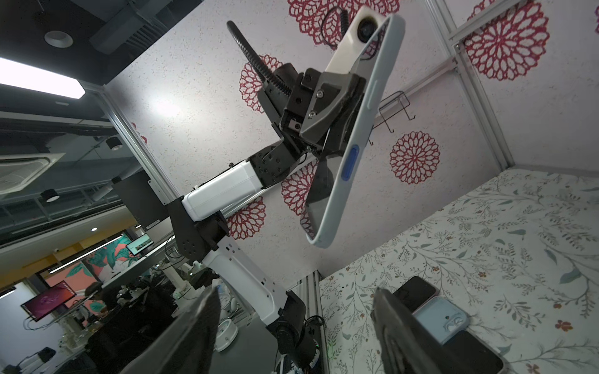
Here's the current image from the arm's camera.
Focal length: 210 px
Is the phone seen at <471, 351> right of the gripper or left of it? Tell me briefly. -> It's right for the phone seen at <471, 351>.
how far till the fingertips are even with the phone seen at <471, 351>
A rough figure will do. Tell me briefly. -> Around 12 centimetres to go.
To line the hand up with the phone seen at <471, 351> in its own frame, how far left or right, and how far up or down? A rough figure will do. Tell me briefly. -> Shift 28 centimetres to the right and 29 centimetres down.
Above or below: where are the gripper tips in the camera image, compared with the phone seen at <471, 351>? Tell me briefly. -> The gripper tips appear above the phone seen at <471, 351> in the camera image.
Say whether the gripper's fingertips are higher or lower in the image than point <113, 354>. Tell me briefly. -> In the image, the gripper's fingertips appear higher than point <113, 354>.
